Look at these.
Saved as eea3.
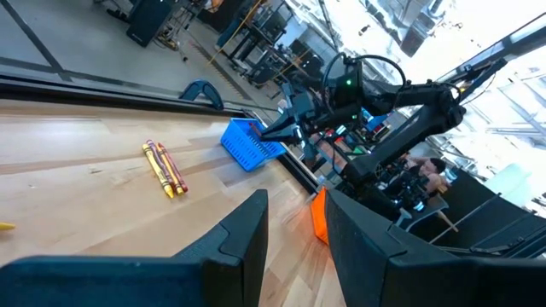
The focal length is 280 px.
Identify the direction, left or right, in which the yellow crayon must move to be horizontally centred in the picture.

right

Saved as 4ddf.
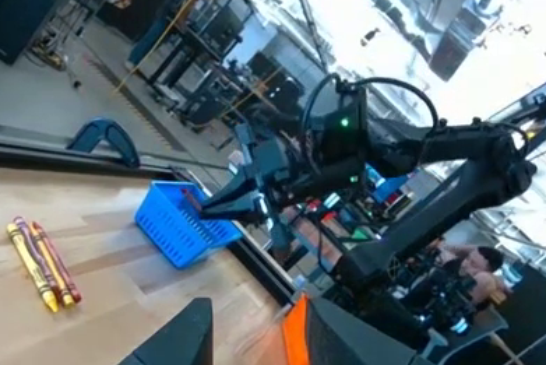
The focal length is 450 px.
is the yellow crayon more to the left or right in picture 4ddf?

left

